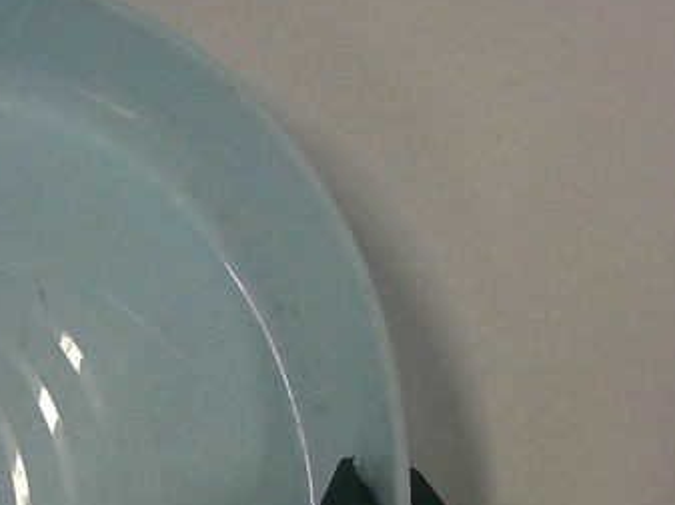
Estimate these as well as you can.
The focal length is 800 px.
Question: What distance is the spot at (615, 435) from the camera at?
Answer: 11.0 centimeters

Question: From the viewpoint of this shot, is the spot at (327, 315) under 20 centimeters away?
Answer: yes

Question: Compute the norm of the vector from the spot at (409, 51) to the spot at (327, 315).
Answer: 5.1 centimeters

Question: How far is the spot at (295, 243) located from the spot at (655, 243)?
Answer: 5.3 centimeters

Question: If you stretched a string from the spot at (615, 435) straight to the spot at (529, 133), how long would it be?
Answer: 4.8 centimeters

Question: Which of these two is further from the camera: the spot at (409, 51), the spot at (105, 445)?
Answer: the spot at (409, 51)

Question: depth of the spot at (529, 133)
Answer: 12.9 centimeters

